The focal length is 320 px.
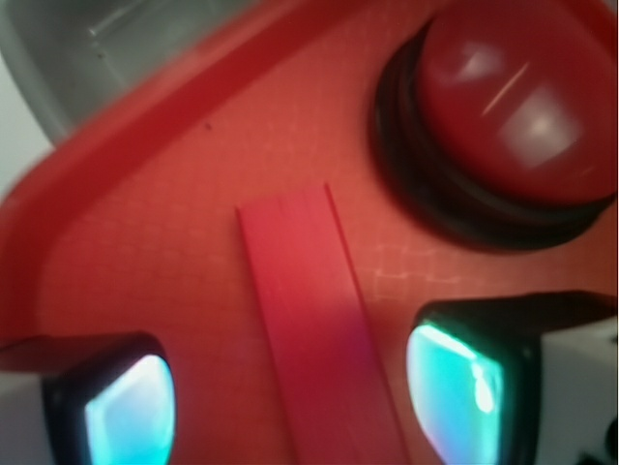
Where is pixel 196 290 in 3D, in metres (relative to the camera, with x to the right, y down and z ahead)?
(-0.032, 0.017, 0.104)

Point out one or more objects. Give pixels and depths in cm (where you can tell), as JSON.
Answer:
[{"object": "long flat red block", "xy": [309, 321], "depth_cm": 8.8}, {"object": "red button", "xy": [508, 97]}]

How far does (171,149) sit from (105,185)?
0.086ft

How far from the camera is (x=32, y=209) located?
3.86 inches

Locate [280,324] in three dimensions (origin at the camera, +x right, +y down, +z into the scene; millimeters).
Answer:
(-4, 24, 88)

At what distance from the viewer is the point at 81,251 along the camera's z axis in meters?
0.108

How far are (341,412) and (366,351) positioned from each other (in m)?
0.017

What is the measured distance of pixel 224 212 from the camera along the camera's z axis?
0.356 feet

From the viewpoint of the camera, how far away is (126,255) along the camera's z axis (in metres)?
0.107

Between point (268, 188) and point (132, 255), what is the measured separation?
0.169ft

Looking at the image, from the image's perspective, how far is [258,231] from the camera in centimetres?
9.4

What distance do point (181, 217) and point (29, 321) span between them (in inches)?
2.52

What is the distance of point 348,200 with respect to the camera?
10.7 centimetres

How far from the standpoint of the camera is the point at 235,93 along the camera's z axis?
0.384 feet

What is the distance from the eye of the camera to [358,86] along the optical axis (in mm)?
116
